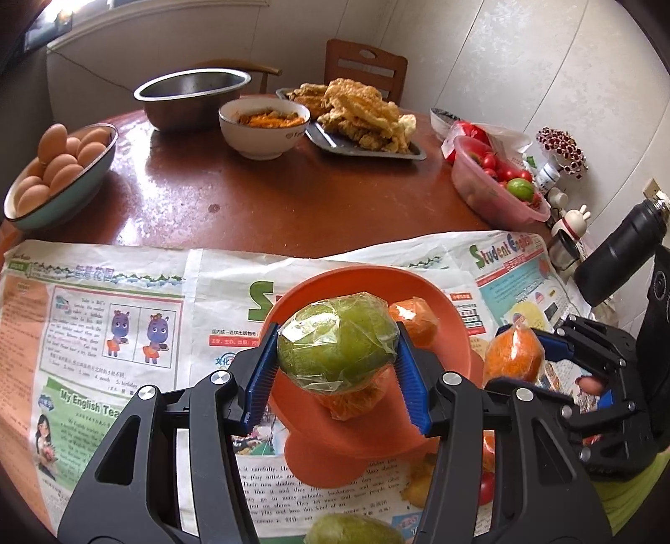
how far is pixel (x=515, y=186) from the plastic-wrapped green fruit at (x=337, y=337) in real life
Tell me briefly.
About 15.3 in.
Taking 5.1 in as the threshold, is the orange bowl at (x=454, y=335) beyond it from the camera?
Yes.
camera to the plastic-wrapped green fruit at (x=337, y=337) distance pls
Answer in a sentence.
The depth is 3.7 in.
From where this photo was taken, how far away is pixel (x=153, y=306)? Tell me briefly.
6.1 in or so.
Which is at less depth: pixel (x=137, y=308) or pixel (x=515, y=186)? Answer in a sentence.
That's pixel (x=137, y=308).
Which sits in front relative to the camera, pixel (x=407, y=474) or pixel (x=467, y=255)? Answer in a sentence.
Pixel (x=407, y=474) is closer.
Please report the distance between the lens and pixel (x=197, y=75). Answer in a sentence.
It's roughly 12.3 in from the lens.
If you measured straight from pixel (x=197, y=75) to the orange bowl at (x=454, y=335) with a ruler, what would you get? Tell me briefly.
Close to 21.0 in.
